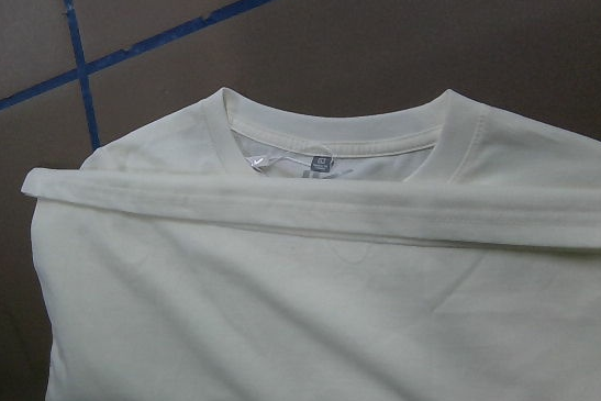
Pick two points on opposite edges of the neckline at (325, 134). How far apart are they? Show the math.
True size ≈ 19.2 cm
Endpoints: (210, 134), (477, 136)
Size in pixels = √((477 - 210)² + (136 - 134)²) = 267 px
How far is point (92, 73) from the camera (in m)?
0.45
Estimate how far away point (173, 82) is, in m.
0.41
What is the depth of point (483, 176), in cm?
32.4
